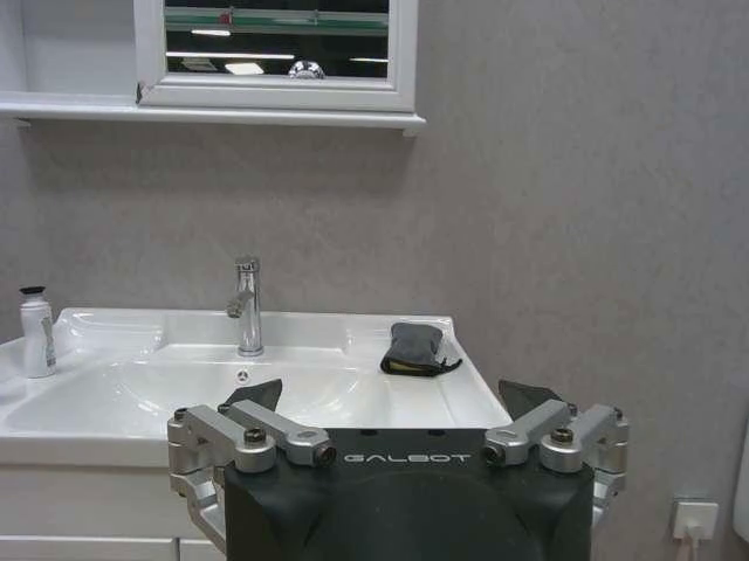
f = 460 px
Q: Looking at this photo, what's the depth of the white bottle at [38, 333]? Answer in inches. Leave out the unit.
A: 28.5
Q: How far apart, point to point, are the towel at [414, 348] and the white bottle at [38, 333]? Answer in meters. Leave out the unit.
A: 0.617
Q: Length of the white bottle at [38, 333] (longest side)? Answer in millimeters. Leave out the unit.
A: 148
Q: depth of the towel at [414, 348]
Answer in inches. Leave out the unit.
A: 31.9
